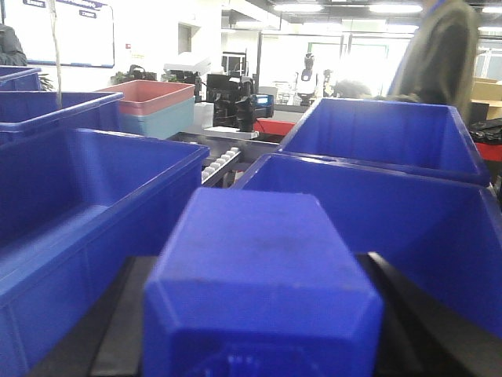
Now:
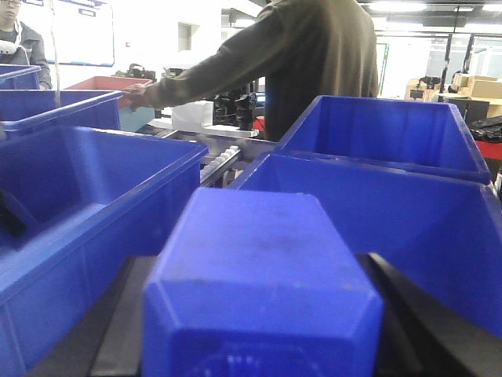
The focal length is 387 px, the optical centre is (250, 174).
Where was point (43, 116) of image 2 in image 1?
[46, 118]
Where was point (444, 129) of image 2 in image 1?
[444, 131]
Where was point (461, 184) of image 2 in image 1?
[461, 186]
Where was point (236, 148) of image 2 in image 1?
[237, 149]
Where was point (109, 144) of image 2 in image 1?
[111, 146]
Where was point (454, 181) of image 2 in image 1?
[454, 183]
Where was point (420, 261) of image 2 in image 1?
[420, 262]
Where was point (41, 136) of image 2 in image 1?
[43, 137]
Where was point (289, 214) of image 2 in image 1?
moved
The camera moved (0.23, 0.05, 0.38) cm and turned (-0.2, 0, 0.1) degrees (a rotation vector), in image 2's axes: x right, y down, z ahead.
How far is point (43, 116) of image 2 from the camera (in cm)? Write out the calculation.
Same point in image 1: (46, 118)
Lens distortion: small
Without the rotation = (46, 118) rotated by (0.2, 0, -0.1) degrees = (46, 117)
Disparity in x = 46 - 43 = 3 px, too small to triangulate
Estimated depth ~ 78.0 cm
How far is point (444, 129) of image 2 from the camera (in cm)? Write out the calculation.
Same point in image 1: (444, 131)
Lens distortion: small
Without the rotation = (444, 131) rotated by (0.2, 0, -0.1) degrees = (444, 129)
Disparity in x = 444 - 444 = 0 px, too small to triangulate
Estimated depth ~ 100.6 cm
